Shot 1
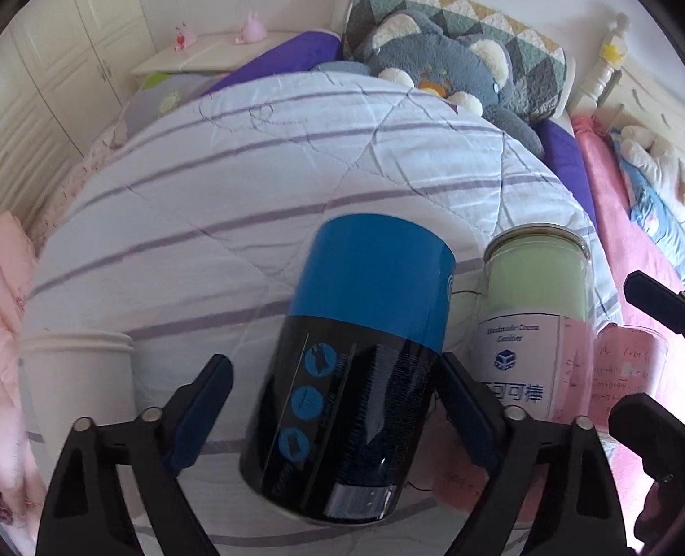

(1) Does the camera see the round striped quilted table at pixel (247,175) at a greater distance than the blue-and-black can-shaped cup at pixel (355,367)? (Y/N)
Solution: Y
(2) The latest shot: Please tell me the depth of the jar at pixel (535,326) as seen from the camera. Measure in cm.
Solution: 8.8cm
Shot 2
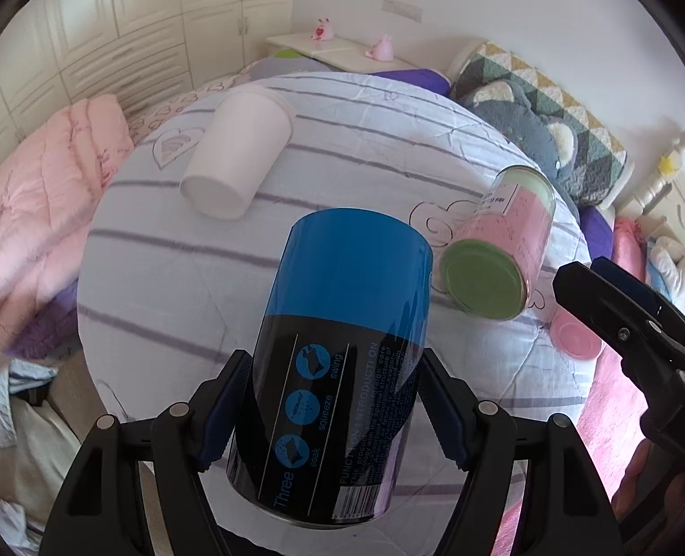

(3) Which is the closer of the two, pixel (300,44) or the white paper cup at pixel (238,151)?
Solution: the white paper cup at pixel (238,151)
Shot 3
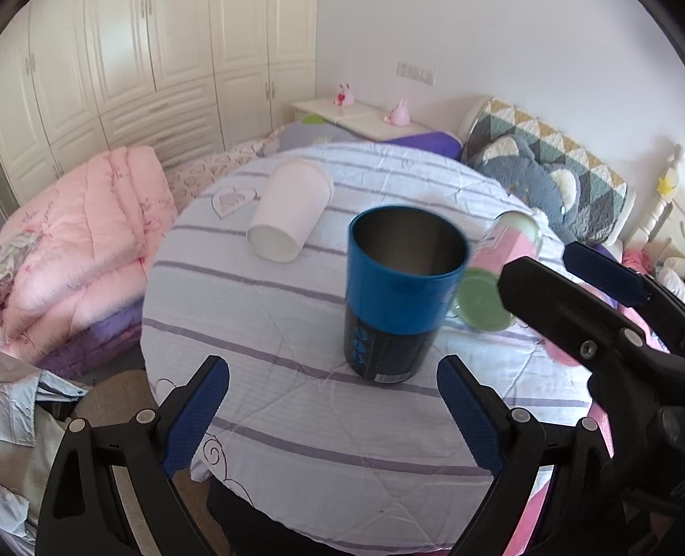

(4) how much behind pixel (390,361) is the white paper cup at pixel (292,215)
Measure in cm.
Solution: 7.8cm
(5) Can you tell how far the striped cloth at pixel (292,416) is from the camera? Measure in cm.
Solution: 17.2cm
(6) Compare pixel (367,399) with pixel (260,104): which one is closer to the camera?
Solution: pixel (367,399)
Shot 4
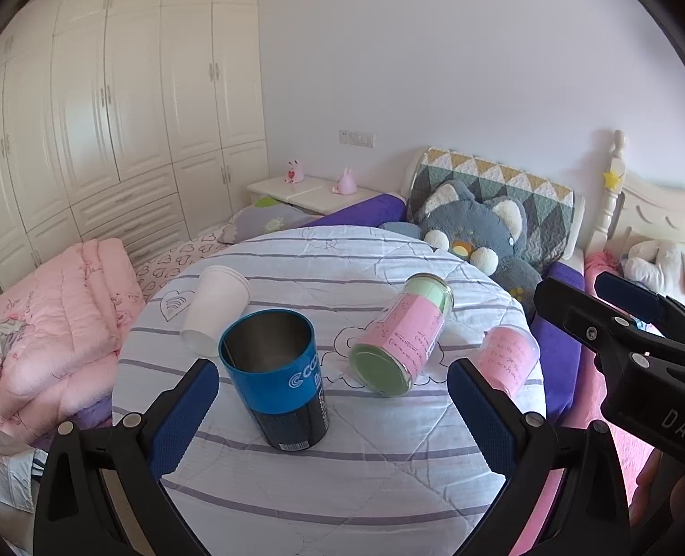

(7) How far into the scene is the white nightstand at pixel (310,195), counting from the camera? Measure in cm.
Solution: 151.1cm
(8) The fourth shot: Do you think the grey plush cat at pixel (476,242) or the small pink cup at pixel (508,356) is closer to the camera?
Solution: the small pink cup
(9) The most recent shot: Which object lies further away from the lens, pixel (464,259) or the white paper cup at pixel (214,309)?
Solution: pixel (464,259)
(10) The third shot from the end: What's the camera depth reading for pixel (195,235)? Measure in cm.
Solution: 18.3cm
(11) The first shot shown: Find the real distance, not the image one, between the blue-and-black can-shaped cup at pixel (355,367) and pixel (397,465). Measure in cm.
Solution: 3.7cm
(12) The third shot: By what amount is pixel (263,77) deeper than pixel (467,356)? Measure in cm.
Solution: 131.3cm
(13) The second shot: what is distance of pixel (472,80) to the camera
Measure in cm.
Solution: 72.3cm
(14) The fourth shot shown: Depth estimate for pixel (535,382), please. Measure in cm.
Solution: 24.7cm
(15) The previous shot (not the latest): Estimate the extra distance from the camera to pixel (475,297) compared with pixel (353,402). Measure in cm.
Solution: 2.8cm
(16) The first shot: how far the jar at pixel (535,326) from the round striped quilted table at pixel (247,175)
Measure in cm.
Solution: 19.2cm
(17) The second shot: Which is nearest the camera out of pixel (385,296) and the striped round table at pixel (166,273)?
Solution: pixel (385,296)
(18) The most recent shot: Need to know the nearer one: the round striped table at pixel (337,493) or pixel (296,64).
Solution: the round striped table at pixel (337,493)
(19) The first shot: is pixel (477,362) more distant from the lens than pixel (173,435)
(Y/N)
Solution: Y
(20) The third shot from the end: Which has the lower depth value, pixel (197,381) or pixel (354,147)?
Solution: pixel (197,381)
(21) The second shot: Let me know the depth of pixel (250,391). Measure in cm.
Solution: 8.5cm
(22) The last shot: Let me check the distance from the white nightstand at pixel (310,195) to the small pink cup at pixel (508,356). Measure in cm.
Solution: 144.1cm
